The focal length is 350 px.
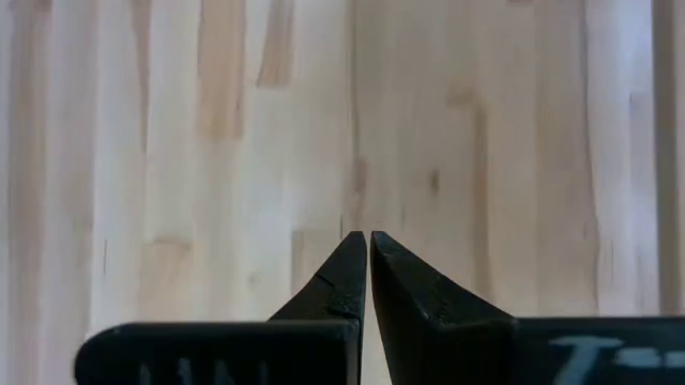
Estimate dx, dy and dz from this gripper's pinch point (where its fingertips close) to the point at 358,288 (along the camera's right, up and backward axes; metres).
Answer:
(-0.007, -0.001, 0.038)

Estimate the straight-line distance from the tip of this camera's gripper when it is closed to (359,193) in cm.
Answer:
20.4

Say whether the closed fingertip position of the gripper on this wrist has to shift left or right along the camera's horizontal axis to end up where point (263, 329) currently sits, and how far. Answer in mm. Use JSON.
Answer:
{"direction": "left", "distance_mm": 19}

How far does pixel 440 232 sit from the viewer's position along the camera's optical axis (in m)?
0.31

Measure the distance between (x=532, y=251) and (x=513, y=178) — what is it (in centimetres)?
6.8

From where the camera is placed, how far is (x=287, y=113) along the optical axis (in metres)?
0.31

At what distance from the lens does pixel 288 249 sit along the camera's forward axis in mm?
310

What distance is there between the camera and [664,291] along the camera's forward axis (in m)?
0.31

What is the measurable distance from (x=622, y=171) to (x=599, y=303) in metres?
0.12

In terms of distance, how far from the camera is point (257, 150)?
12.30 inches

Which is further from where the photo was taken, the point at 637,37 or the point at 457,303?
the point at 637,37

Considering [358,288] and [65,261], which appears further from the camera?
[65,261]

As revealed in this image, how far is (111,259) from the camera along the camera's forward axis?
0.31m

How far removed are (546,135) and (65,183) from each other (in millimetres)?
434

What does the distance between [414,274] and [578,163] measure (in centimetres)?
31.3

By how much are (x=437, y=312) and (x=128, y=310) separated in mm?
330

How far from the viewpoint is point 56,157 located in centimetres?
31.0

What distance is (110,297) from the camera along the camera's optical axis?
307 millimetres

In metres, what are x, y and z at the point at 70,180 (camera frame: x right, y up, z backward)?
(-0.243, 0.012, -0.310)

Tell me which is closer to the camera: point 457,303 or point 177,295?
point 457,303

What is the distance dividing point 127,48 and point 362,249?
1.089ft

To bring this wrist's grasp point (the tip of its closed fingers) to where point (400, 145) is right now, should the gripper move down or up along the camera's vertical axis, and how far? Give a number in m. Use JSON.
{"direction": "up", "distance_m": 0.061}

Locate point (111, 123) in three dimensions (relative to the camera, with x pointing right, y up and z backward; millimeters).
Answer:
(-206, 63, -312)

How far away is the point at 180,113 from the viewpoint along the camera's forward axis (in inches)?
12.31

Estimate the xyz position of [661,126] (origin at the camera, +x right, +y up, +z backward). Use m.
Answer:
(0.292, 0.061, -0.315)
